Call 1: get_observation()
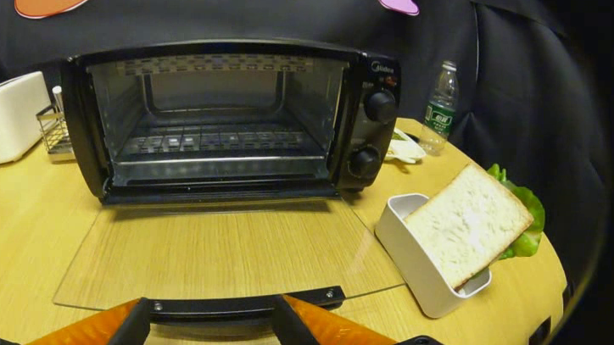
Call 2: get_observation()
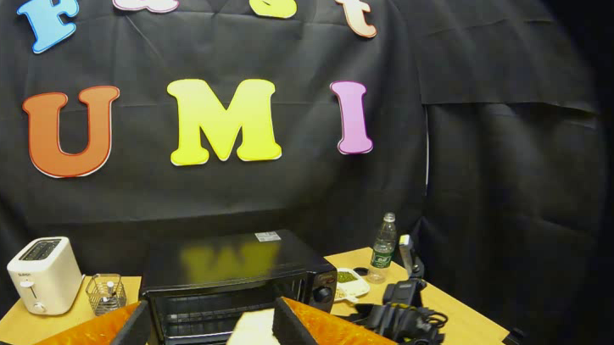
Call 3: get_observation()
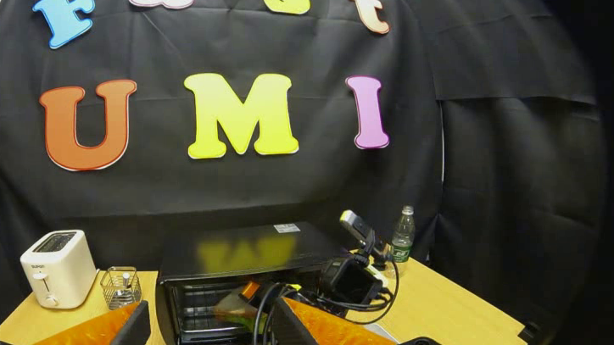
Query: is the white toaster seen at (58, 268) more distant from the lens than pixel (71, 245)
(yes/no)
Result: no
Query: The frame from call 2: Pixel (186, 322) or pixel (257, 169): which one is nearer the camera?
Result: pixel (186, 322)
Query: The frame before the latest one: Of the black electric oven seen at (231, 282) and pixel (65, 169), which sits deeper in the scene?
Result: pixel (65, 169)
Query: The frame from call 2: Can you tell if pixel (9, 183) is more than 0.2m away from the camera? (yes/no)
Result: yes
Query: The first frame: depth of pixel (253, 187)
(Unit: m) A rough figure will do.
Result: 0.28
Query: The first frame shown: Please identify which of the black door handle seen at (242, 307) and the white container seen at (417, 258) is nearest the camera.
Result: black door handle
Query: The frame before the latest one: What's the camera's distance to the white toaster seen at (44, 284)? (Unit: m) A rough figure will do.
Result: 0.29
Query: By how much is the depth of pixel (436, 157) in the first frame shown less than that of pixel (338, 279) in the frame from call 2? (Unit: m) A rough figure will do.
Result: 0.14
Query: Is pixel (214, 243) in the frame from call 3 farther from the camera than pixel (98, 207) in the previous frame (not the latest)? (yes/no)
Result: no
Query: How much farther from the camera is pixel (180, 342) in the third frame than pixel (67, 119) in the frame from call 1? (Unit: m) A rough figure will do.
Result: 0.15
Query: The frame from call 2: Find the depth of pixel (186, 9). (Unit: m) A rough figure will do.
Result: 0.63
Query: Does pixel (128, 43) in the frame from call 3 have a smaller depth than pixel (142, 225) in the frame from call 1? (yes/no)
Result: no
